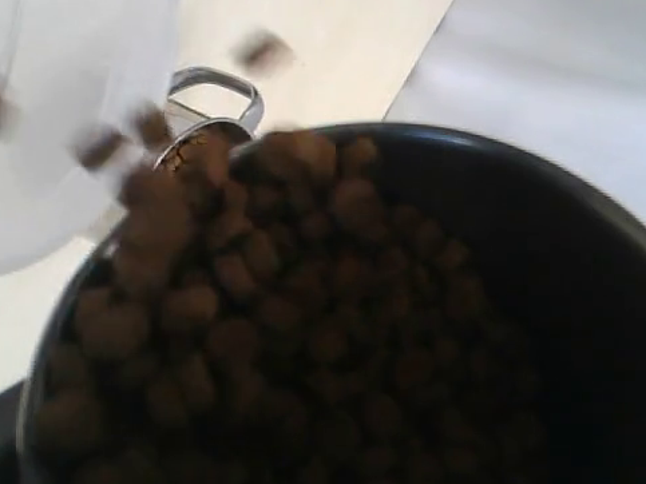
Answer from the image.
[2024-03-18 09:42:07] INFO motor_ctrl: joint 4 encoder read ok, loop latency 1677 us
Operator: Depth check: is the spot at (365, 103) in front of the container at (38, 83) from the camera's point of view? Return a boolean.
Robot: false
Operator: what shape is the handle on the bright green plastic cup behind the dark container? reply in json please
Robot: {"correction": "the cup-like thing with the handle isn't green plastic, it looks like shiny silver metal", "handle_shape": "loop"}
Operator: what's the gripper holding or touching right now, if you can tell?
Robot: can't tell, no gripper fingers are clearly visible
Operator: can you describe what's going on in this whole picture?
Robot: lots of small brown chunks are tumbling into or piled up in a big dark round container, and a few are blurry in mid-air. behind it there's a shiny metal cup or scoop with a loop handle, with some brown bits inside. a pale, cloudy-looking object is on the left, and the surface behind is cream and white.
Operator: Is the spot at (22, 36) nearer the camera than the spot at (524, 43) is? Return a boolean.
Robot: true
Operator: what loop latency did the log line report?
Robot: the log line reported a loop latency of 1677 us.
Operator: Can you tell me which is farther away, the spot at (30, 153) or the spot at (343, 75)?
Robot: spot at (343, 75)
